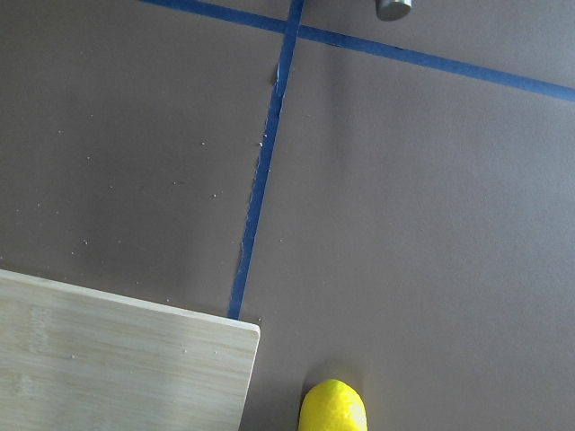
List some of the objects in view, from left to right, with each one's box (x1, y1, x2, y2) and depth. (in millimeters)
wooden cutting board: [0, 270, 260, 431], 332 mm
yellow lemon: [298, 379, 367, 431], 326 mm

